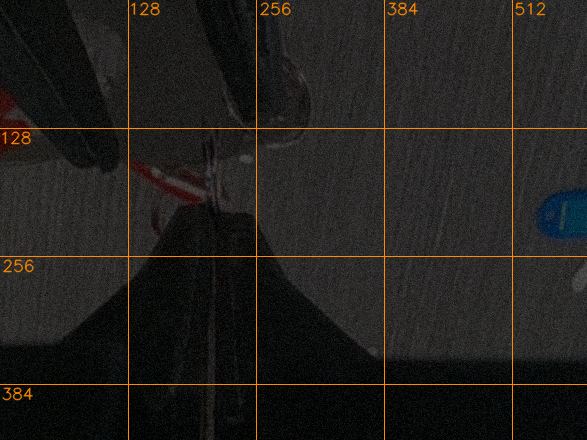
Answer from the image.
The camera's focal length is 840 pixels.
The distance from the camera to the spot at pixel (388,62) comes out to 0.329 m.
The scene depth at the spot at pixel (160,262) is 0.112 m.
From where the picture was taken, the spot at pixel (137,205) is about 0.326 m away.
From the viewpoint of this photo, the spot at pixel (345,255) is 0.362 m away.
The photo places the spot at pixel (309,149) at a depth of 0.336 m.
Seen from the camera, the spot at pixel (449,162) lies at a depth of 0.356 m.
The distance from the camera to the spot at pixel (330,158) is 0.340 m.
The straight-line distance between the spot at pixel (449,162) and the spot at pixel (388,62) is 0.054 m.
